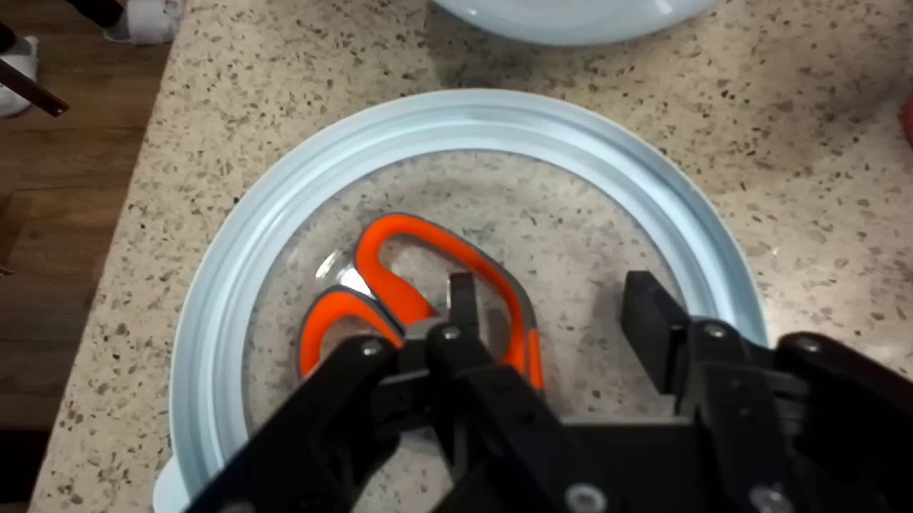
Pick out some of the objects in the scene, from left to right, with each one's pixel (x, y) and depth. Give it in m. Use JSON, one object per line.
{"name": "white shoe", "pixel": [22, 57], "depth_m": 1.369}
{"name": "orange scissors", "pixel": [396, 306], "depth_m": 0.181}
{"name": "clear plastic lid", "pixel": [572, 249], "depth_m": 0.185}

